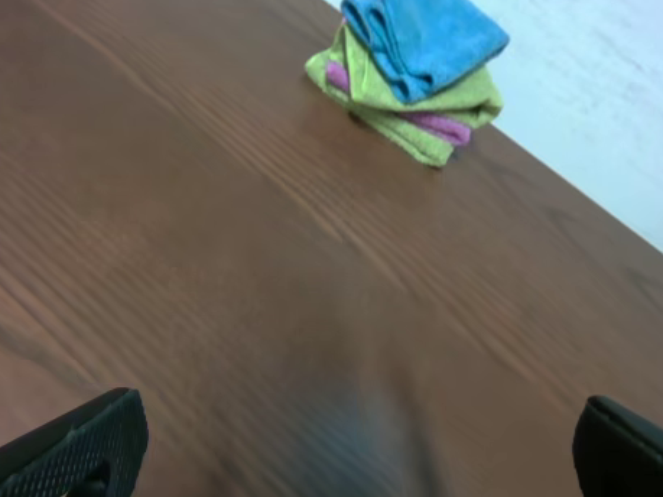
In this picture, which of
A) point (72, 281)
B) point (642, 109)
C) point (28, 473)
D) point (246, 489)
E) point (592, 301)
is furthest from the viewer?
point (642, 109)

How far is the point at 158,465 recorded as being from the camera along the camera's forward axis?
0.695 ft

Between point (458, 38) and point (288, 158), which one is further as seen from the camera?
point (458, 38)

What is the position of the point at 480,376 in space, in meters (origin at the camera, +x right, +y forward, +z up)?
(0.104, 0.320, -0.089)

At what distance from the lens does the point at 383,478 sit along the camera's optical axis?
9.76 inches

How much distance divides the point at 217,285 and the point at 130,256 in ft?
0.17

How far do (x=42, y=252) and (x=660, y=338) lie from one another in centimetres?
52.2

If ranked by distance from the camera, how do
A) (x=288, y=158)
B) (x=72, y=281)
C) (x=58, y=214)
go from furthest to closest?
(x=288, y=158) → (x=58, y=214) → (x=72, y=281)

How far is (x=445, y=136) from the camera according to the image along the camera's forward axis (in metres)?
0.46

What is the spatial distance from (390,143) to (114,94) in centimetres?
24.4

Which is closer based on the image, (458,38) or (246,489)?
(246,489)

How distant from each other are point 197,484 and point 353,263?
17.5 cm

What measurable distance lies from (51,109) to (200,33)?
0.18 meters

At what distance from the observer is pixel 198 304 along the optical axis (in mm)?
270

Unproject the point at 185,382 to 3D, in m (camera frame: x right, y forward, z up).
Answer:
(-0.073, 0.240, -0.067)

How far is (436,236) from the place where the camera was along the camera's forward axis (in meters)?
0.40

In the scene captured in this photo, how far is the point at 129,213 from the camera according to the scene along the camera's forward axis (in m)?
0.29

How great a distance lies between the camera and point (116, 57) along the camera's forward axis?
376 mm

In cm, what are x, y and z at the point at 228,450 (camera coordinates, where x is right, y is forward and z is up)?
(-4.9, 22.7, -9.7)

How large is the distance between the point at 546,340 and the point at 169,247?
0.968ft

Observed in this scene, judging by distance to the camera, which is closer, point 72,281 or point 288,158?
point 72,281

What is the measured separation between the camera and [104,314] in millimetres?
245

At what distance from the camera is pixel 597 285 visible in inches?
18.02
